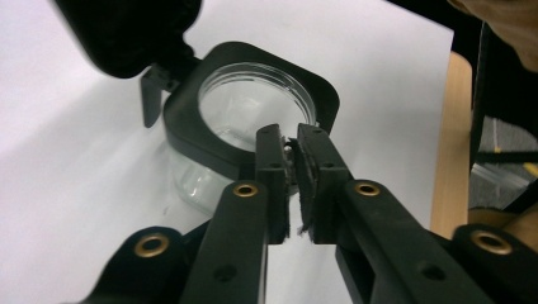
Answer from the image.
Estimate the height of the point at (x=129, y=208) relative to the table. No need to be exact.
~0 inches
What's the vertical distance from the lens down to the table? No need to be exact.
~7 inches
